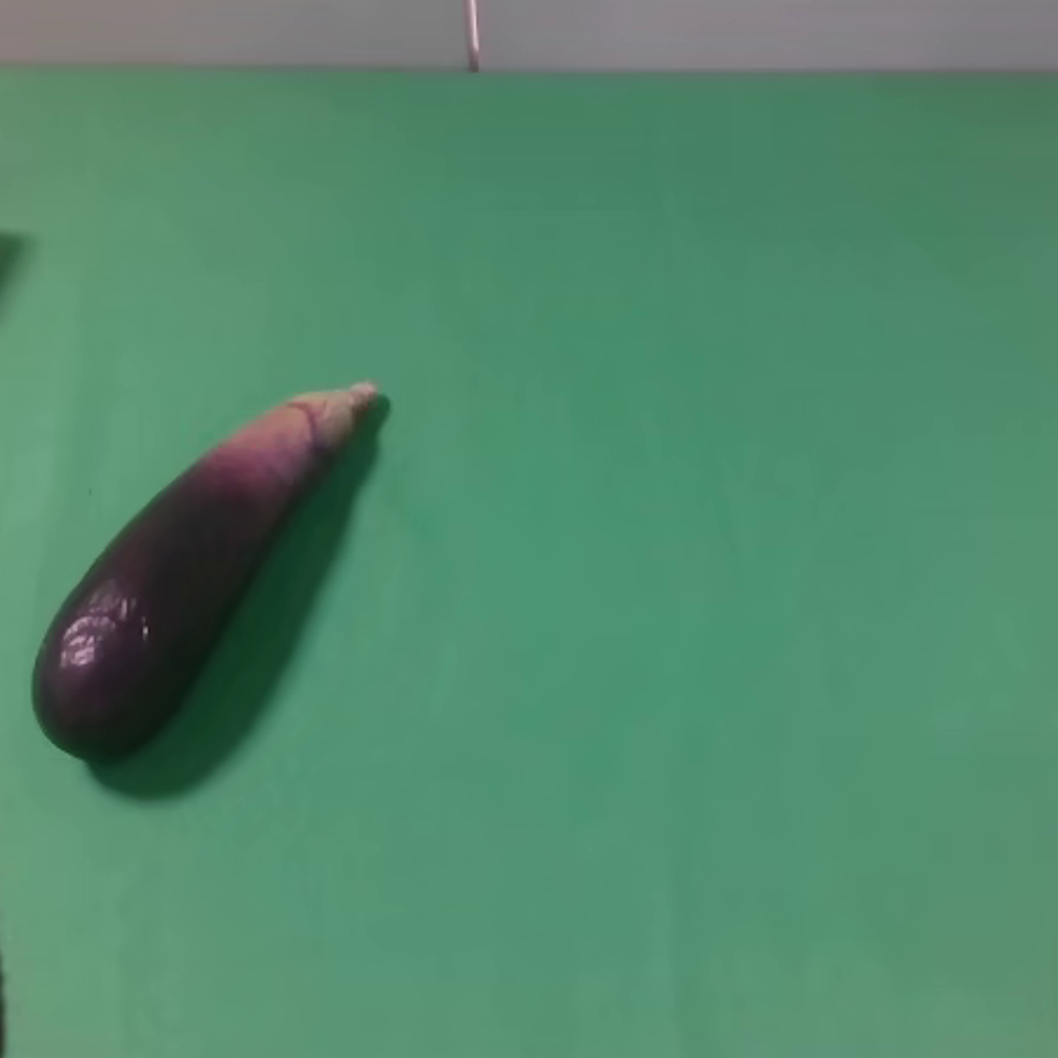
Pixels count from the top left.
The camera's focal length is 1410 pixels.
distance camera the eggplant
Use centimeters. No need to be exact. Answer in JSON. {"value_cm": 41}
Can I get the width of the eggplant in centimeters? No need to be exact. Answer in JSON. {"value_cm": 4}
